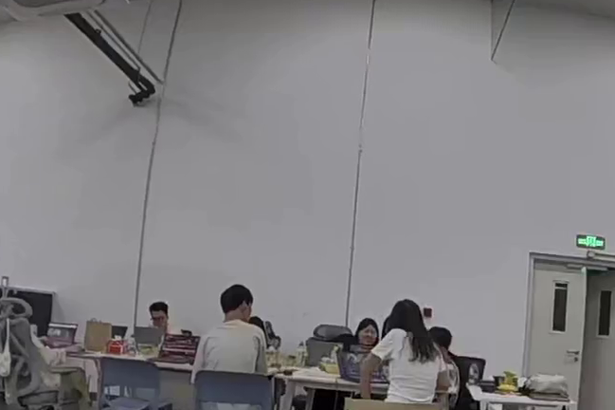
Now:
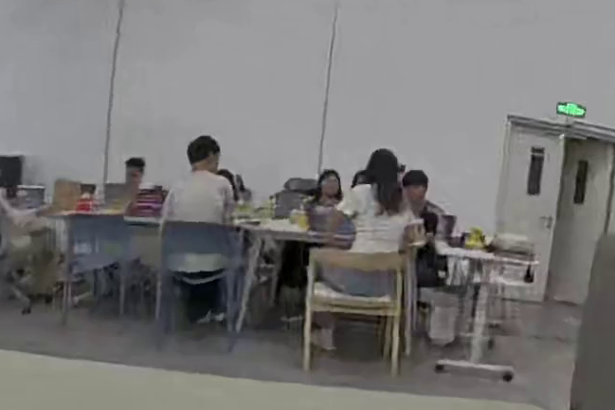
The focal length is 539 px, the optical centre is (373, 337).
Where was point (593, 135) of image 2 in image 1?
[614, 265]
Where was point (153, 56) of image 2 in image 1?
[183, 200]
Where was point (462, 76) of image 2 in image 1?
[484, 216]
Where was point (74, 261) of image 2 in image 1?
[104, 403]
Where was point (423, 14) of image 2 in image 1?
[442, 156]
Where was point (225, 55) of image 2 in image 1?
[252, 200]
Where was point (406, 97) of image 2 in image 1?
[430, 239]
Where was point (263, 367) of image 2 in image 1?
out of view
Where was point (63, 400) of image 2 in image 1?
out of view
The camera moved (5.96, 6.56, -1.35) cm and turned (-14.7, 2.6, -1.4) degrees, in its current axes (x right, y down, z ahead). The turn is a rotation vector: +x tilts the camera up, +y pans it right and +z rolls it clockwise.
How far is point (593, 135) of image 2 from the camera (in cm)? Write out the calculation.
Same point in image 1: (614, 265)
Lens distortion: too large to triangulate
Depth ≈ 581.8 cm
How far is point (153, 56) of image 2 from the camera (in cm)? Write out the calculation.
Same point in image 1: (183, 200)
Lens distortion: too large to triangulate
Depth ≈ 532.6 cm
